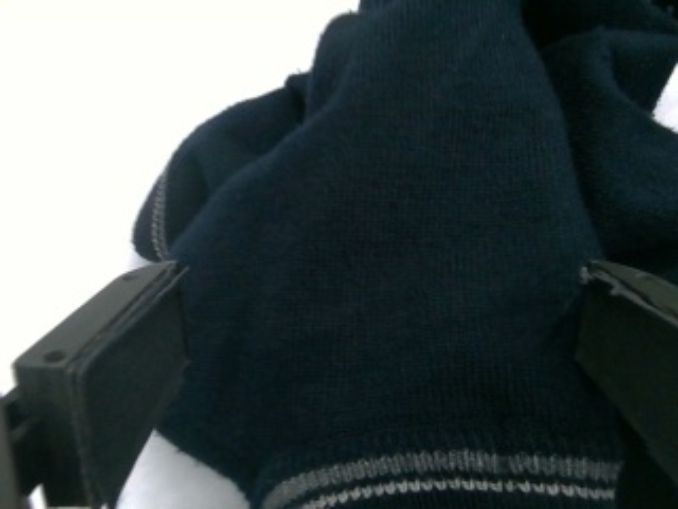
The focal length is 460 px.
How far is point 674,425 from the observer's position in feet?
0.230

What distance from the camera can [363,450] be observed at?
8.8 cm

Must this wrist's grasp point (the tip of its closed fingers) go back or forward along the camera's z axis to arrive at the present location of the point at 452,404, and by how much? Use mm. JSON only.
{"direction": "back", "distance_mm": 26}

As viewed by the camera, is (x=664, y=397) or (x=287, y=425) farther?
(x=287, y=425)

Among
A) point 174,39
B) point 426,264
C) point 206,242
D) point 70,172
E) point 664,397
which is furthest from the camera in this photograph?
point 174,39

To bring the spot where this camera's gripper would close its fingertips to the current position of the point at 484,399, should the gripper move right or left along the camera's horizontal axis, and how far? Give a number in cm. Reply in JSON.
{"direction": "right", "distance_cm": 1.9}

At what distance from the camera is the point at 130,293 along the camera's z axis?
0.266 feet

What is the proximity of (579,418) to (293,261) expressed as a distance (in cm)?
6.4

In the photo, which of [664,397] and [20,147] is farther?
[20,147]

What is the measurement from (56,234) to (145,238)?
4.7cm

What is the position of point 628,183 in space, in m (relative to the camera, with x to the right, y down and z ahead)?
(0.063, -0.015, 0.100)

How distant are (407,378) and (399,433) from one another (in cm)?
1.0

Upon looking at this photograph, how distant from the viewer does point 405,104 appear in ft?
0.317

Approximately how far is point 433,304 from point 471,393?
0.018m

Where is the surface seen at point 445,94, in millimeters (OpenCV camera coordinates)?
(22, -33, 96)

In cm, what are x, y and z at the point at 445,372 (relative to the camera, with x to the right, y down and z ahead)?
(2.1, 2.3, 8.9)

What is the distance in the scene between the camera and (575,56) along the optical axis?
11.1 cm

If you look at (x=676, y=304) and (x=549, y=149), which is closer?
(x=676, y=304)

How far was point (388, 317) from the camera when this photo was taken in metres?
0.094

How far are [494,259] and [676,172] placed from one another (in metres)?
0.047

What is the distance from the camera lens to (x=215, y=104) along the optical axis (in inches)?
10.38

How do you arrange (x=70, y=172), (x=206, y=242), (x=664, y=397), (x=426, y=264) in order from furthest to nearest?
(x=70, y=172)
(x=206, y=242)
(x=426, y=264)
(x=664, y=397)

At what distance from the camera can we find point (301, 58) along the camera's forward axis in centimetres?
30.6

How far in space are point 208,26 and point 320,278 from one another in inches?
11.09

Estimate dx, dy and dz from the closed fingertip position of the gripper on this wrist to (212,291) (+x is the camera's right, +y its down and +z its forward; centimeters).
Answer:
(-4.0, 0.2, 0.1)

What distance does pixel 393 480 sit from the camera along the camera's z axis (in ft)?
0.282

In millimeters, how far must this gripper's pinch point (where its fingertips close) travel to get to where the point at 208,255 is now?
41
